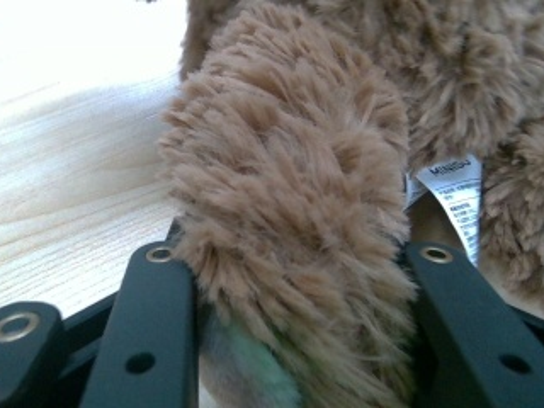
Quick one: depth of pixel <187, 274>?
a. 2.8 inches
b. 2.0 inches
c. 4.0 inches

a

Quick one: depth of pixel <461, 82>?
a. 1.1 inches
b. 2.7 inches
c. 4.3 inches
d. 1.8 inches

c

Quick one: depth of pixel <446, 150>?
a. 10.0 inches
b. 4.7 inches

b

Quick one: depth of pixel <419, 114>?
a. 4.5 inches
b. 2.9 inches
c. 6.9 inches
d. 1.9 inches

a

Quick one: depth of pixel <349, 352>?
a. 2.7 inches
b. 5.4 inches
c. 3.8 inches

a

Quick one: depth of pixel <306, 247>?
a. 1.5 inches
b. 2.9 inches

b

